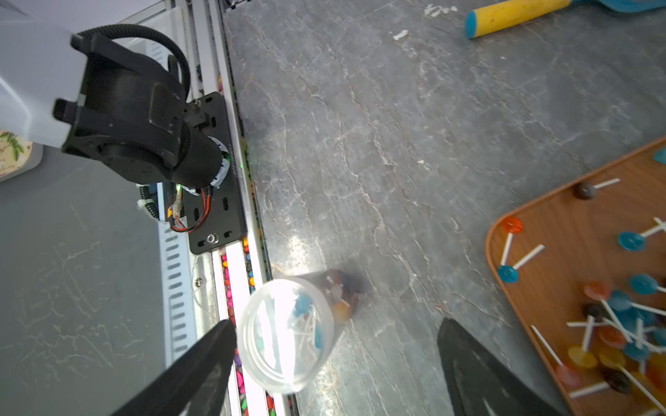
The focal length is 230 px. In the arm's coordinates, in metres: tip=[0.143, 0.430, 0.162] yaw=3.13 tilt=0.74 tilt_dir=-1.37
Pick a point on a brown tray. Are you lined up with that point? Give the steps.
Brown tray: pixel (577, 227)
Going straight down, the gripper lands at: (363, 295)
Offset right in the image: about 0.193 m
Offset up in the image: about 0.059 m
Image right, in the arm's axes = (cos(yaw), sin(yaw)) = (cos(3.13), sin(3.13)) = (-1.000, 0.012)
Image up, in the arm's axes = (-sin(yaw), cos(yaw)) = (-0.012, -1.000)
Move = offset right * image right + offset up * image up = 0.193 * (-1.000, 0.012) + 0.059 * (-0.012, -1.000) = (-0.194, -0.057) m
Goal = tip + move = (0.143, 0.430) + (-0.194, -0.057) = (-0.051, 0.373) m
Distance to move = sqrt((-0.194)^2 + (-0.057)^2) = 0.202 m
Lined up (within 0.02 m)? 0.202 >= 0.02, so no
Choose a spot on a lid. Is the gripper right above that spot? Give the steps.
Lid: pixel (285, 325)
Going straight down, the gripper lands at: (363, 295)
Offset right in the image: about -0.035 m
Offset up in the image: about -0.004 m
Image right, in the arm's axes = (cos(yaw), sin(yaw)) = (cos(3.13), sin(3.13)) = (-1.000, 0.012)
Image up, in the arm's axes = (-sin(yaw), cos(yaw)) = (-0.012, -1.000)
Move = offset right * image right + offset up * image up = -0.035 * (-1.000, 0.012) + (-0.004) * (-0.012, -1.000) = (0.035, 0.004) m
Goal = tip + move = (0.143, 0.430) + (0.035, 0.004) = (0.178, 0.434) m
Distance to move = sqrt(0.035^2 + 0.004^2) = 0.035 m
Lined up (within 0.02 m)? 0.035 >= 0.02, so no
